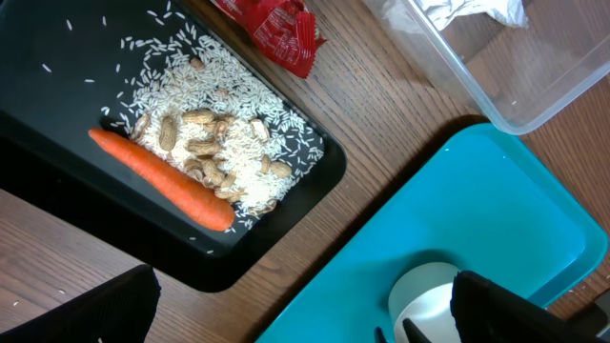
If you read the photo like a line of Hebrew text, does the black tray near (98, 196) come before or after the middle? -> after
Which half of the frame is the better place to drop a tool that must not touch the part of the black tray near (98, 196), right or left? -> right
